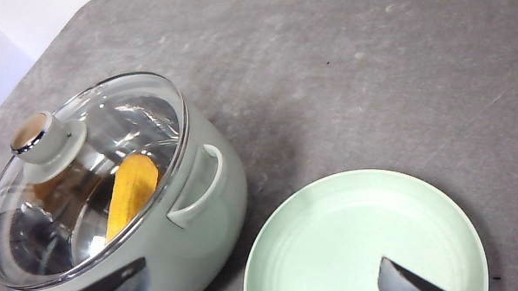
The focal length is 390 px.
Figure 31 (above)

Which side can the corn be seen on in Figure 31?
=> left
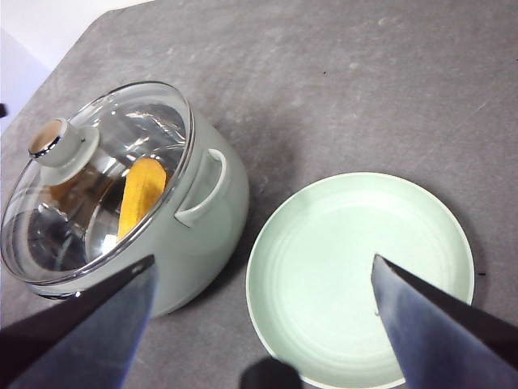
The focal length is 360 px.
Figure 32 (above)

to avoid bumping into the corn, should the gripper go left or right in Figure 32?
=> right
